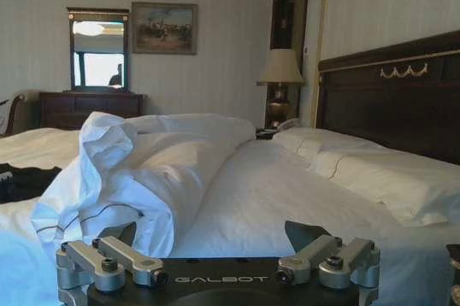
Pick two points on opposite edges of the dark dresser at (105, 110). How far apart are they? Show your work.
Real size ≈ 113.7 cm
Edge pixels: (40, 110), (141, 110)
Size in the image = 141 − 40 = 101 px
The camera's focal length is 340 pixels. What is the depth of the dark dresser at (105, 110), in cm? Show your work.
Distance = focal length × real size / size in the image = 340 × 113.7 / 101 = 382.8 cm
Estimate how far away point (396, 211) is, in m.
0.974
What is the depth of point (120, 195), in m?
0.732
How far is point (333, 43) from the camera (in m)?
2.506
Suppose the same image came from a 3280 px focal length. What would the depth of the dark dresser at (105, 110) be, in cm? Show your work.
Distance = focal length × real size / size in the image = 3280 × 113.7 / 101 = 3692.4 cm
